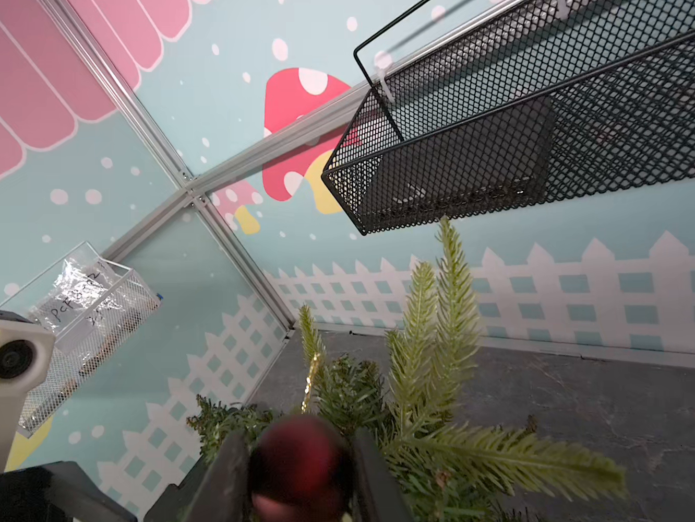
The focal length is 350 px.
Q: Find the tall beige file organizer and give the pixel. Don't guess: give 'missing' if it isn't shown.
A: missing
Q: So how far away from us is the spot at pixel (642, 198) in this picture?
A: Roughly 41.7 centimeters.
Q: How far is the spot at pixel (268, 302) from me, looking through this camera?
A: The depth is 94.5 centimeters.
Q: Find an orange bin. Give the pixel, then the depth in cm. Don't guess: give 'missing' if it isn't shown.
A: missing
